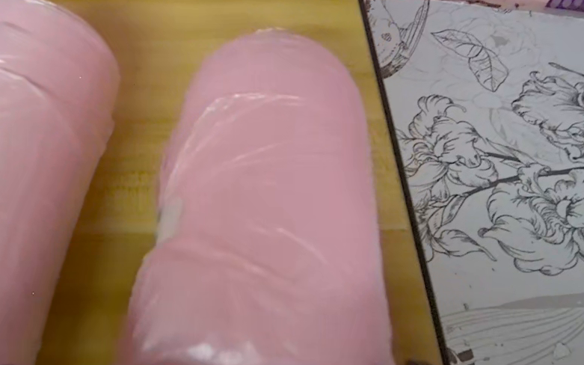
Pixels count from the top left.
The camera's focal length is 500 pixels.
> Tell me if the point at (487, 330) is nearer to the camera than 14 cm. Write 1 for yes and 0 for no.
0
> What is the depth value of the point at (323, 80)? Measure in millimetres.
131 mm
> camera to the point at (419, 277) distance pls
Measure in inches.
6 in
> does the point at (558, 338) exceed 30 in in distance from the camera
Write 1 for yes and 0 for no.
0
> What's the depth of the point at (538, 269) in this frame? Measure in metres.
0.36 m
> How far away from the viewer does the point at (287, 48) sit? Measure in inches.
5 in
